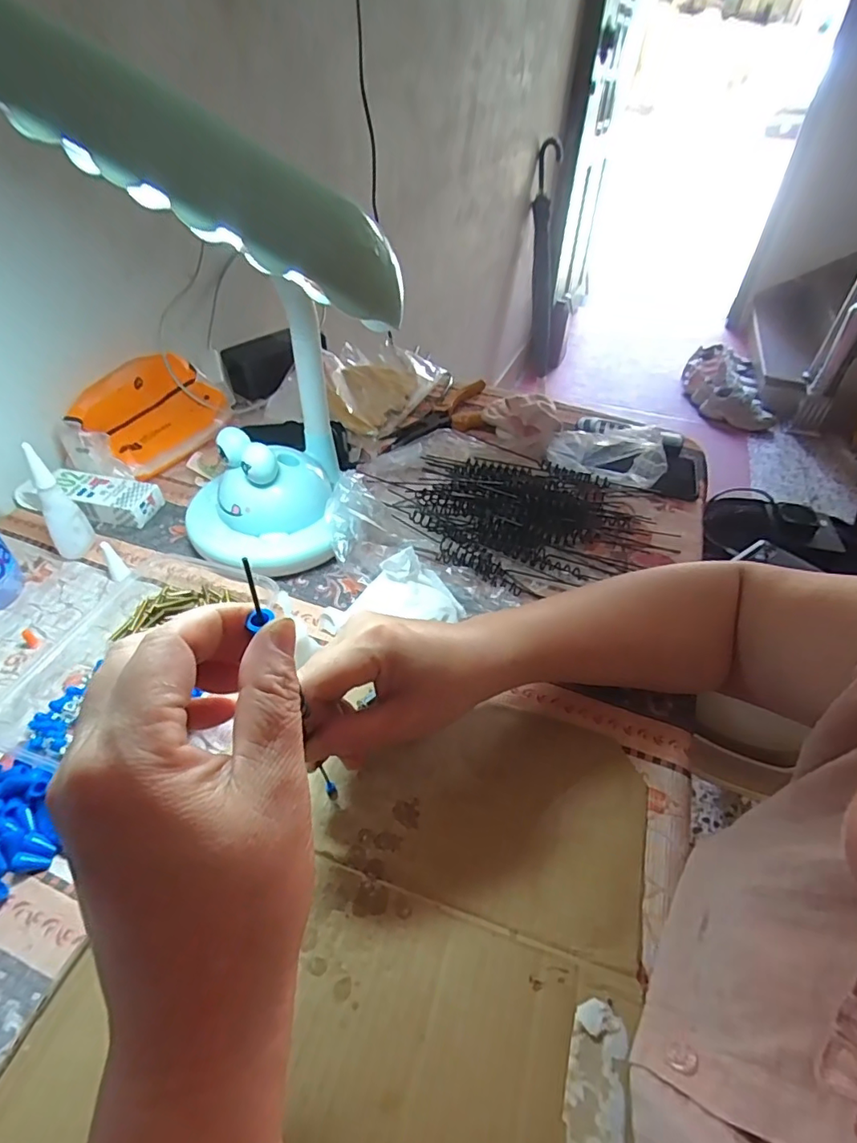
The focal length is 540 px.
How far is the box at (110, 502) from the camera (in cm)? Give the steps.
Endpoints: (57, 482), (164, 499)
Real size ~ 9.9 cm
Size in pixels = sqrt((164 - 57)**2 + (499 - 482)**2) = 108 px
Depth = focal length * real size / size in pixels = 540 * 9.9 / 108 = 49.5 cm
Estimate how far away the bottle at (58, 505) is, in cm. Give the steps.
Endpoints: (24, 441), (83, 557)
Real size ~ 10.2 cm
Size in pixels = sqrt((83 - 24)**2 + (557 - 441)**2) = 130 px
Depth = focal length * real size / size in pixels = 540 * 10.2 / 130 = 42.4 cm
